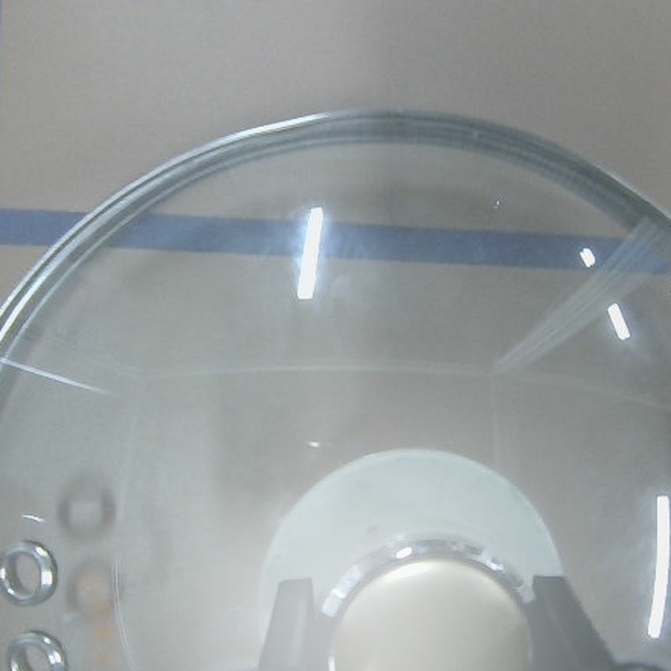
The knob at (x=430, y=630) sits 25 mm from the gripper's fingertips.
